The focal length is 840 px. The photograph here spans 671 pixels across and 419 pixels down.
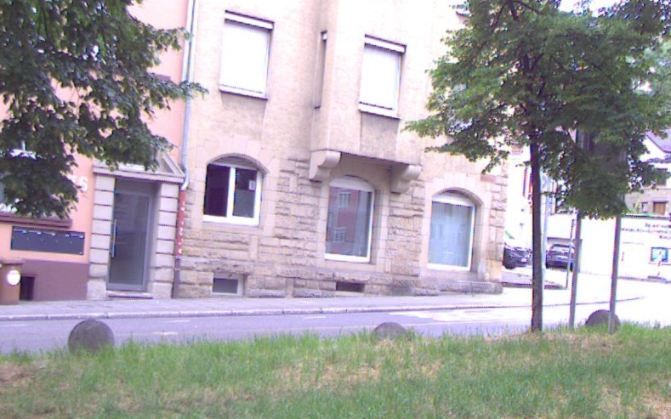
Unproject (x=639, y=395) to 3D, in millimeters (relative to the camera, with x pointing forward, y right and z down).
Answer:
(7108, 2540, 1508)

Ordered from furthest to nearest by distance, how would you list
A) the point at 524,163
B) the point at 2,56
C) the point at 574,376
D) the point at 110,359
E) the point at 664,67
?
the point at 524,163
the point at 664,67
the point at 110,359
the point at 574,376
the point at 2,56

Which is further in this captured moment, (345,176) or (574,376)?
(345,176)

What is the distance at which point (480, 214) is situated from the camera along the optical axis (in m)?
24.0

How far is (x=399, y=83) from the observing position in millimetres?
21553

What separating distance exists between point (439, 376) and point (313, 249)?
45.7 feet

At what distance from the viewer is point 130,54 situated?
7393mm

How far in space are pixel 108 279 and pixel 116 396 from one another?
41.9 ft

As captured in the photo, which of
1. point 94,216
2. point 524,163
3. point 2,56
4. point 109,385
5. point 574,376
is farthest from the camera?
point 94,216

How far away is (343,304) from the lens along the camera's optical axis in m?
18.5

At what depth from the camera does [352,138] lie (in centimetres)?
2071

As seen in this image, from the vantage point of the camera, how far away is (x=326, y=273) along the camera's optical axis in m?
21.1

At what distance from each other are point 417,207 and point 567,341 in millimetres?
13085

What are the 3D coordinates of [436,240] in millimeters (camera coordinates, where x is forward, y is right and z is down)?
(24009, 2854, 877)

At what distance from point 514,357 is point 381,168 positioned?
13797mm

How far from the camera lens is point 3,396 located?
19.1 feet

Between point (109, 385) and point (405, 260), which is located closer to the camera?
point (109, 385)

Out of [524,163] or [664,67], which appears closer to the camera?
[664,67]

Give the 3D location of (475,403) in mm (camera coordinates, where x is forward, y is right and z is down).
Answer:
(6160, 1024, 1372)

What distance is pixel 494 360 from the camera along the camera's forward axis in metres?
8.23

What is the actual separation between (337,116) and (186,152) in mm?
3805

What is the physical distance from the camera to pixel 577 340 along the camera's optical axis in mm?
10134

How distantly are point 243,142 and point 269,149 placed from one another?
73 cm
